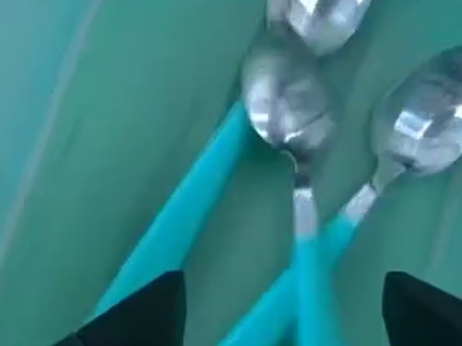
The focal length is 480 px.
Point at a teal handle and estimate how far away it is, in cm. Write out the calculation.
Location: (160, 252)
Edge pixels: (164, 207), (198, 230)
Apparent size = sqrt((198 - 164)**2 + (230 - 207)**2) = 41 px
Physical size ~ 1.6 cm
Depth = focal length * physical size / apparent size = 480 * 1.6 / 41 = 18.7 cm
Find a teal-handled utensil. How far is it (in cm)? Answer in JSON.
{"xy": [432, 114], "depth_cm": 18.7}
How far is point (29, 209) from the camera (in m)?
0.19
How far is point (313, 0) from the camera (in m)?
0.19
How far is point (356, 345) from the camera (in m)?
0.20
